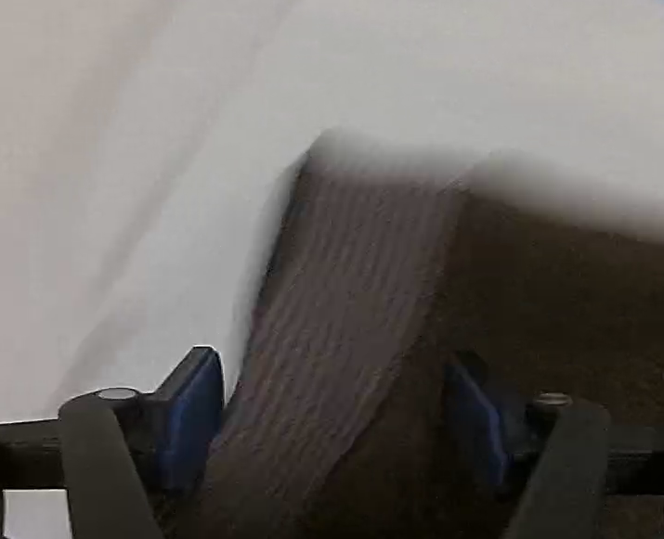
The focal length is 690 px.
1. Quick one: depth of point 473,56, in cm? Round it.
about 25 cm
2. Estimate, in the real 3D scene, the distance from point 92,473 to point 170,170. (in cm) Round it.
about 17 cm
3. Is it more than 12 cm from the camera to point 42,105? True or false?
true
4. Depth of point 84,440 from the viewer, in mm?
about 89 mm
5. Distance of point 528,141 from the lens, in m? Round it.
about 0.24 m
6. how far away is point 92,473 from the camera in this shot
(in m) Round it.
about 0.08 m
